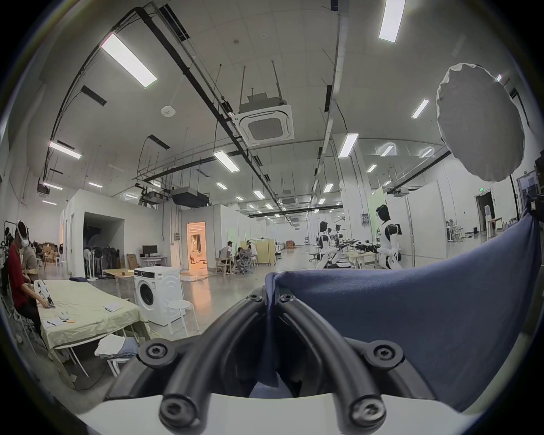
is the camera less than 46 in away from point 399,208 no
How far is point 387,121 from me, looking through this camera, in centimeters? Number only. 454.7
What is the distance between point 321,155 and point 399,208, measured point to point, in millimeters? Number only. 3817
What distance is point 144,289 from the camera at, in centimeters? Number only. 177.1
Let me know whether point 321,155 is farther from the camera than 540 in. no
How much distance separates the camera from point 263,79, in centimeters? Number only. 328.9
